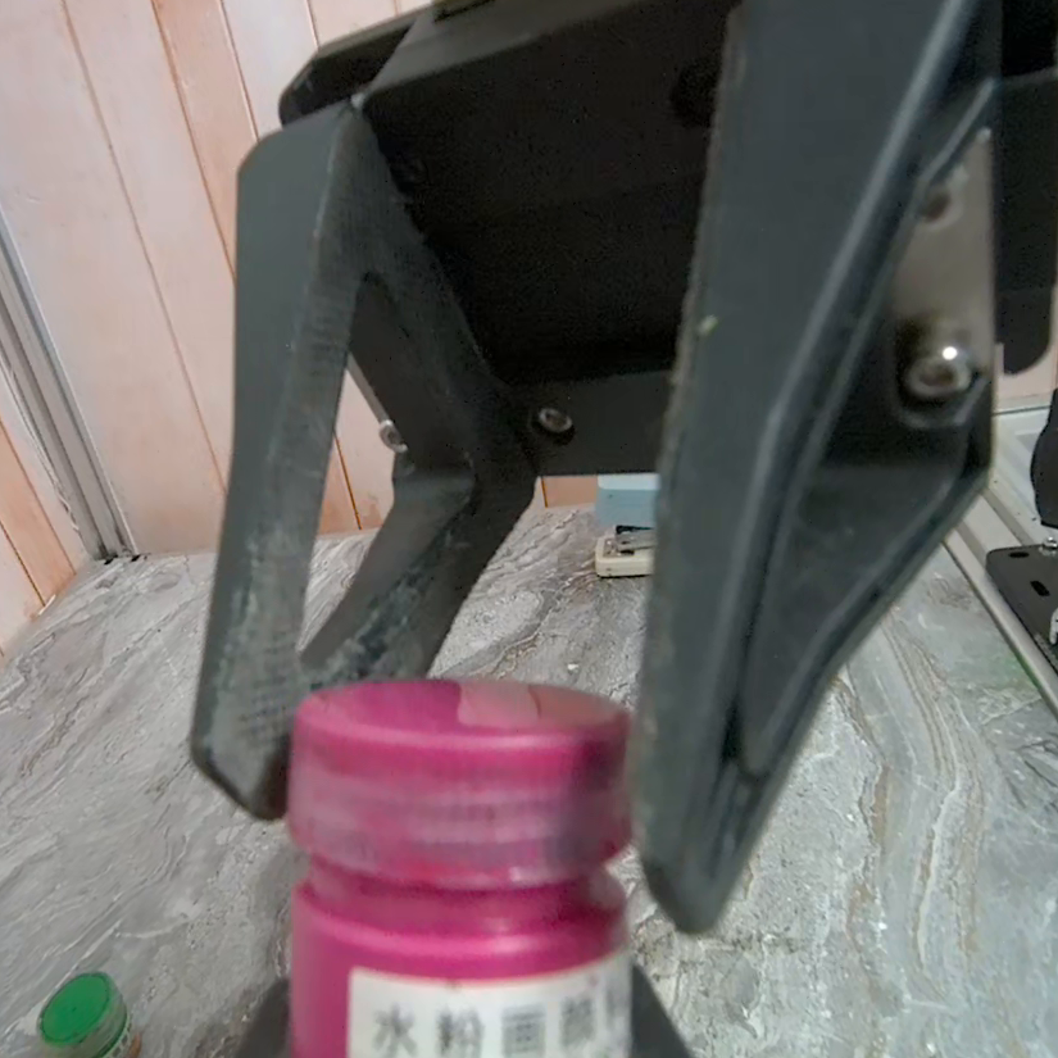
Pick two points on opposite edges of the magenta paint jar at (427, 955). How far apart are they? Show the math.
Actual size ≈ 2.8 cm
Edge pixels: (293, 957), (626, 954)
Size in the image = √((626 - 293)² + (957 - 954)²) = 333 px
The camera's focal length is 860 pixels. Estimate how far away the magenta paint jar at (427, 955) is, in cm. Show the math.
Distance from the camera = focal length × actual size / size in the image = 860 × 2.8 / 333 = 7.2 cm
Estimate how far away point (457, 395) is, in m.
0.133
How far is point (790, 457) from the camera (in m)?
0.074
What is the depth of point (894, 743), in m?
0.434
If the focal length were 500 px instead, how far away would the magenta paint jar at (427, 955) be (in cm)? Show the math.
Distance from the camera = focal length × actual size / size in the image = 500 × 2.8 / 333 = 4.2 cm
